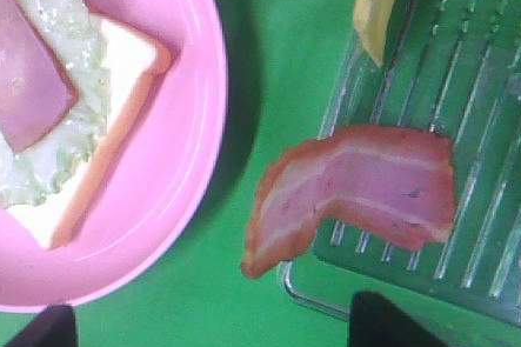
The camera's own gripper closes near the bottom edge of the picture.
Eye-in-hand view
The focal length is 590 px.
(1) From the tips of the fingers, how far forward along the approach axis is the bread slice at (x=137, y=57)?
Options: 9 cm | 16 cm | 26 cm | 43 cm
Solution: 16 cm
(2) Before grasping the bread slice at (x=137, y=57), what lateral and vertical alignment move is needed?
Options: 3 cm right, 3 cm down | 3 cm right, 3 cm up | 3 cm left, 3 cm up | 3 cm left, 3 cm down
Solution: 3 cm left, 3 cm up
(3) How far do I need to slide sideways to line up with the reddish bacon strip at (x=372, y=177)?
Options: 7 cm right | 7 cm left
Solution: 7 cm right
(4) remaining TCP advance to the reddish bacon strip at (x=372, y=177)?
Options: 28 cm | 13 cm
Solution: 13 cm
